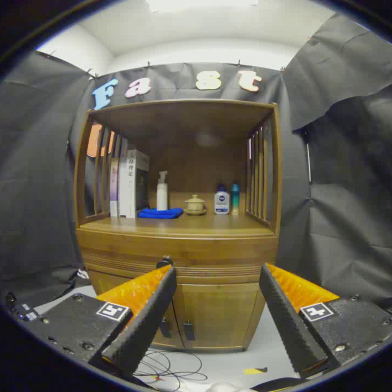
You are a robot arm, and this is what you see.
How much distance separates the camera from point (x=236, y=72)?
=> 1032 millimetres
in the picture how much farther away point (x=287, y=211) is than point (x=250, y=198)
=> 267 millimetres
What's the depth to point (x=176, y=204)?
=> 770 millimetres
closer to camera: point (x=296, y=175) or point (x=253, y=215)?
=> point (x=253, y=215)
distance from camera to point (x=158, y=77)?
=> 1083 millimetres
How long would a straight line from point (x=296, y=175) to point (x=250, y=198) be?
=> 505 millimetres
